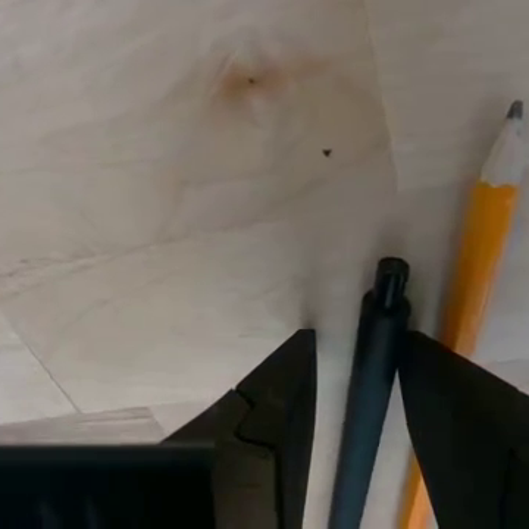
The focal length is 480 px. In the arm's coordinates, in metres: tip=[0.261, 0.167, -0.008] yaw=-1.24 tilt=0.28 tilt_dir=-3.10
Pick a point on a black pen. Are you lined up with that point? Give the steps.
Black pen: pixel (366, 397)
Going straight down, the gripper lands at: (356, 347)
Gap right in the picture ≈ 0.003 m
Gap up in the picture ≈ -0.007 m
Picture right, in the arm's axes = (cos(yaw), sin(yaw)) = (cos(-1.24), sin(-1.24)) = (0.325, -0.946)
Picture up, in the arm's axes = (-sin(yaw), cos(yaw)) = (0.946, 0.325)
Move = gap right × picture right + gap up × picture up = 0.003 × (0.325, -0.946) + (-0.007) × (0.946, 0.325) = (-0.006, -0.005) m
Target = tip + move = (0.261, 0.167) + (-0.006, -0.005) = (0.255, 0.162) m
Length of the move = √((-0.006)² + (-0.005)²) = 0.008 m
Lined up (within 0.02 m)? 0.008 < 0.02, so yes
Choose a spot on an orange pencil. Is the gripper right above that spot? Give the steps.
Orange pencil: pixel (473, 265)
Going straight down, the gripper lands at: (356, 347)
Gap right in the picture ≈ 0.021 m
Gap up in the picture ≈ 0.027 m
Picture right, in the arm's axes = (cos(yaw), sin(yaw)) = (cos(-1.24), sin(-1.24)) = (0.325, -0.946)
Picture up, in the arm's axes = (-sin(yaw), cos(yaw)) = (0.946, 0.325)
Move = gap right × picture right + gap up × picture up = 0.021 × (0.325, -0.946) + 0.027 × (0.946, 0.325) = (0.032, -0.011) m
Target = tip + move = (0.261, 0.167) + (0.032, -0.011) = (0.293, 0.156) m
Length of the move = √(0.032² + (-0.011)²) = 0.034 m
Lined up (within 0.02 m)? 0.034 ≥ 0.02, so no
